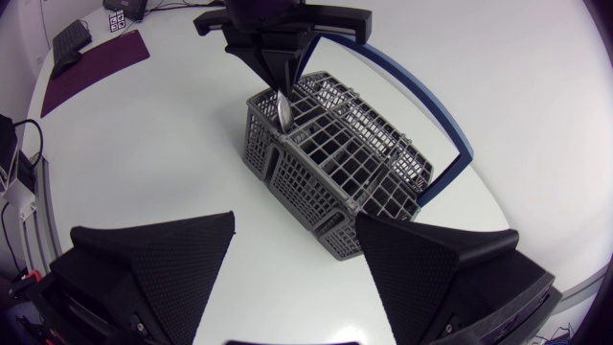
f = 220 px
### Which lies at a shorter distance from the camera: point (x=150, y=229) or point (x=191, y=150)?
point (x=150, y=229)

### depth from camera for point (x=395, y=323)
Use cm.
6.2

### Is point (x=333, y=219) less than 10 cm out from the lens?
no

